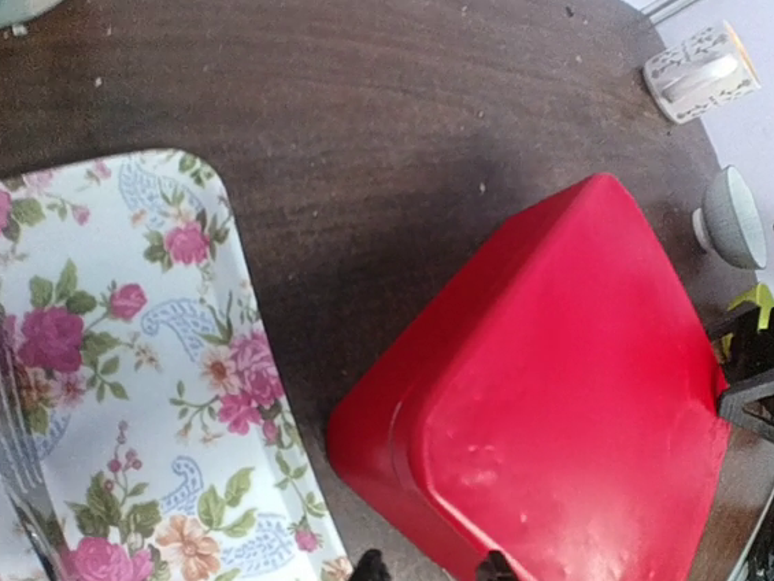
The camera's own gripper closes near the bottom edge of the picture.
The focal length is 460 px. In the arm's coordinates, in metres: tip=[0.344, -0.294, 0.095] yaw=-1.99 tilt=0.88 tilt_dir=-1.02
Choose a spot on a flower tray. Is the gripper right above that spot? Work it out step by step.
Flower tray: pixel (186, 332)
Going straight down, the gripper lands at: (322, 525)
Offset right in the picture: about -0.050 m
Offset up in the picture: about 0.064 m
Picture right, in the arm's axes = (cos(yaw), sin(yaw)) = (cos(-1.99), sin(-1.99)) = (-0.407, -0.913)
Picture up, in the arm's axes = (-sin(yaw), cos(yaw)) = (0.913, -0.407)
Move = offset right * picture right + offset up * picture up = -0.050 * (-0.407, -0.913) + 0.064 * (0.913, -0.407) = (0.079, 0.020) m
Target = tip + move = (0.344, -0.294) + (0.079, 0.020) = (0.423, -0.274) m
Length of the move = sqrt(0.079^2 + 0.020^2) = 0.081 m
Lined up (within 0.02 m)? 0.081 >= 0.02, so no
